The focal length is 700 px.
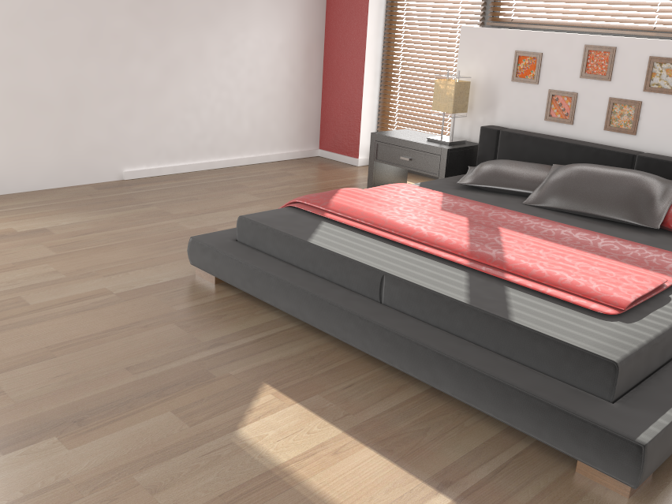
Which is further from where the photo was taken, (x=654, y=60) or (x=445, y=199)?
(x=654, y=60)

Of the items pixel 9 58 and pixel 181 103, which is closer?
pixel 9 58

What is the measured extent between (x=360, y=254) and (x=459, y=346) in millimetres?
645

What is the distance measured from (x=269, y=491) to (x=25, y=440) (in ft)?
2.42

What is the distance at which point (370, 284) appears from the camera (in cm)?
268

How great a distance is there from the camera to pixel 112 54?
473 cm

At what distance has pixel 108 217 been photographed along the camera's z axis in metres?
4.15

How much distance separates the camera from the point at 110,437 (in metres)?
2.07

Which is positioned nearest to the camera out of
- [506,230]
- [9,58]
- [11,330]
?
[11,330]

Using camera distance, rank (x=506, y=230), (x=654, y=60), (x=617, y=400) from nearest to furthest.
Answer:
(x=617, y=400) < (x=506, y=230) < (x=654, y=60)

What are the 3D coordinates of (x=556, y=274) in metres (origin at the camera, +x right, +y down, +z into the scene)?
(0.81, 0.08, 2.56)

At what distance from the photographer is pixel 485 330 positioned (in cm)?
233

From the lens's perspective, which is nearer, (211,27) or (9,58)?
(9,58)

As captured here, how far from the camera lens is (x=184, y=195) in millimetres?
4729

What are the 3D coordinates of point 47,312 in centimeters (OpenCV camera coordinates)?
(-117, 24, 286)

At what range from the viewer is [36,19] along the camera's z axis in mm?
4337

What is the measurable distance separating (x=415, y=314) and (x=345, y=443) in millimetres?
619

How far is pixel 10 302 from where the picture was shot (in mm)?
2936

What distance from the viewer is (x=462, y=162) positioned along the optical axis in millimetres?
4746

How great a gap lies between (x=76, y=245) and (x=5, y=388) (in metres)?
1.45

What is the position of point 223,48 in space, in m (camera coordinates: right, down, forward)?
(-0.86, -1.55, 5.31)

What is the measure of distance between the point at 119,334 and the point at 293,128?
11.8 ft

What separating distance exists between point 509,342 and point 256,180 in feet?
10.9
